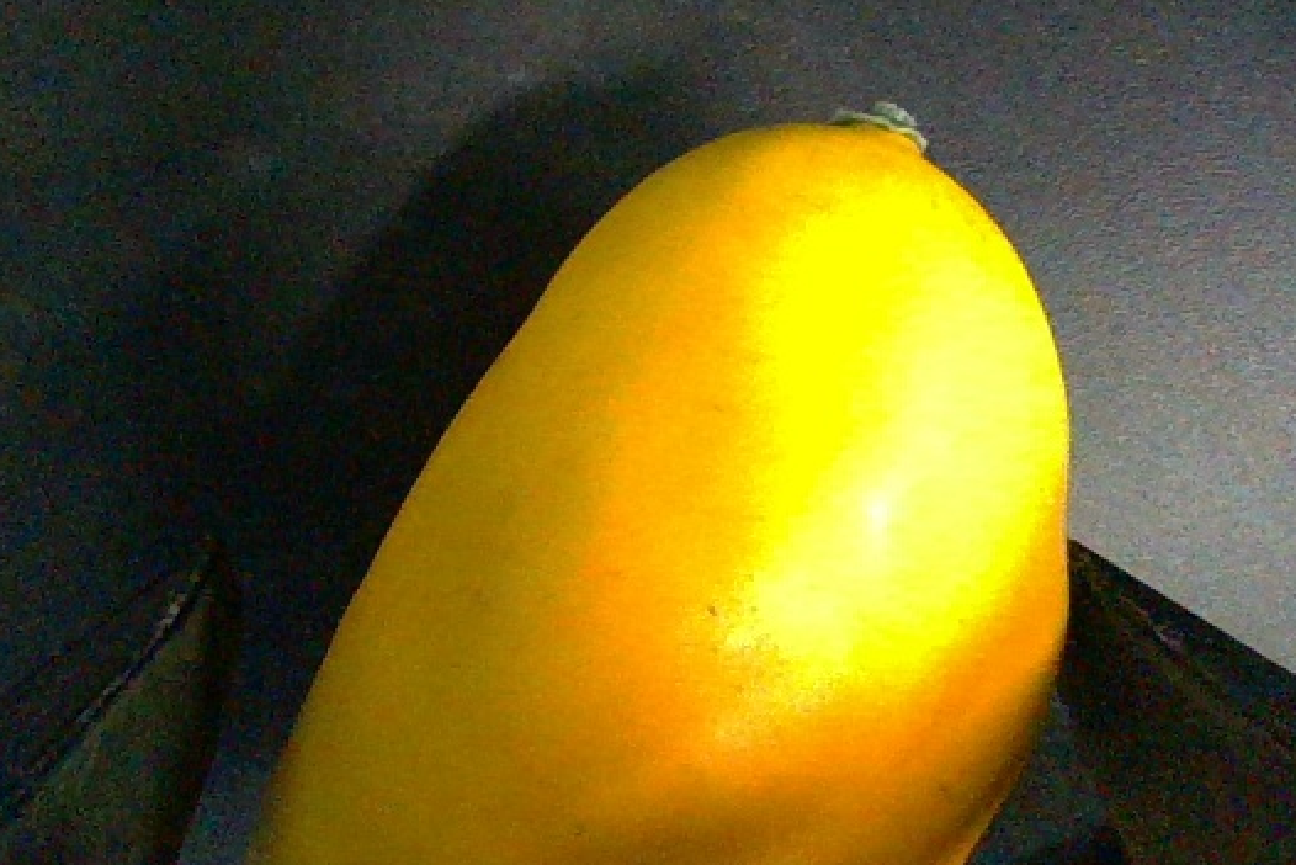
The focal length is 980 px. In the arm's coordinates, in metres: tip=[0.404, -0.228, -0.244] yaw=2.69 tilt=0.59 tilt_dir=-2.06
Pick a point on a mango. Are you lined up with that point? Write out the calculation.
Mango: at (735, 577)
Spot straight below the gripper: (614, 561)
Offset right in the image ≈ 0.005 m
Offset up in the image ≈ 0.004 m
Image right, in the arm's axes = (cos(yaw), sin(yaw)) = (cos(2.69), sin(2.69)) = (-0.900, 0.436)
Image up, in the arm's axes = (-sin(yaw), cos(yaw)) = (-0.436, -0.900)
Move = offset right × image right + offset up × image up = 0.005 × (-0.900, 0.436) + 0.004 × (-0.436, -0.900) = (-0.006, -0.001) m
New position = tip + move = (0.404, -0.228) + (-0.006, -0.001) = (0.398, -0.229) m
Length of the move = √((-0.006)² + (-0.001)²) = 0.006 m
Lined up (within 0.02 m)? 0.006 < 0.02, so yes
